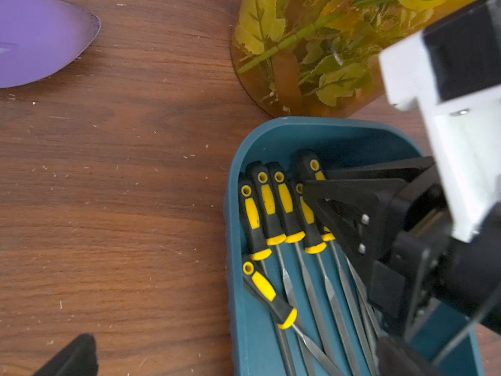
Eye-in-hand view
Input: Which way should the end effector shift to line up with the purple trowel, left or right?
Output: left
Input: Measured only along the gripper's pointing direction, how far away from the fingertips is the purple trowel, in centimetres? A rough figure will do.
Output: 18 centimetres
